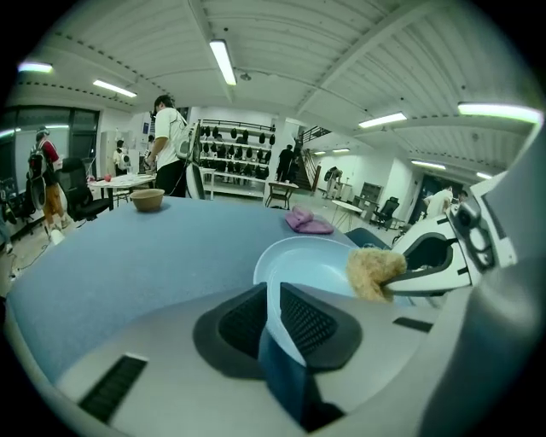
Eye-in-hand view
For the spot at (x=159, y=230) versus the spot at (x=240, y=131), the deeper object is the spot at (x=240, y=131).
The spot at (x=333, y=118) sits 2.919 m from the camera.
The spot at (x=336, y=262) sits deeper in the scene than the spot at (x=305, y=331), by 0.171 m.
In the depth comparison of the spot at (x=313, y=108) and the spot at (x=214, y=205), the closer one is the spot at (x=214, y=205).
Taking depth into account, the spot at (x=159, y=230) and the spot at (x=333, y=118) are 4.420 m apart.
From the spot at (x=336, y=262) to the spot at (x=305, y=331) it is 0.203 m.
